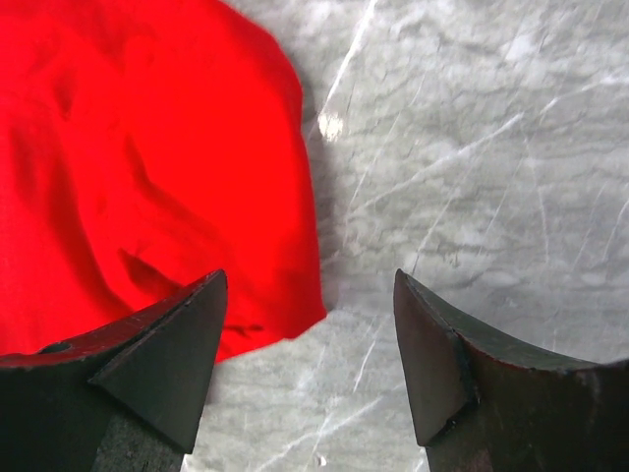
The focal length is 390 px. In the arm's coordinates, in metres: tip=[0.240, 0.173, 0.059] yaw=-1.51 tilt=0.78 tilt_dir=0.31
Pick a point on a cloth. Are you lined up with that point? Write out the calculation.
Cloth: at (155, 172)
Spot straight below the gripper: (337, 257)
Offset right in the picture ≈ -0.088 m
Offset up in the picture ≈ 0.043 m
Picture right, in the arm's axes = (cos(yaw), sin(yaw)) = (cos(-1.51), sin(-1.51)) = (0.061, -0.998)
Picture up, in the arm's axes = (-sin(yaw), cos(yaw)) = (0.998, 0.061)
Move = offset right × picture right + offset up × picture up = -0.088 × (0.061, -0.998) + 0.043 × (0.998, 0.061) = (0.038, 0.090) m
Target = tip + move = (0.240, 0.173) + (0.038, 0.090) = (0.278, 0.263) m
Distance to move = √(0.038² + 0.090²) = 0.098 m
Lined up (within 0.02 m)? 0.098 ≥ 0.02, so no
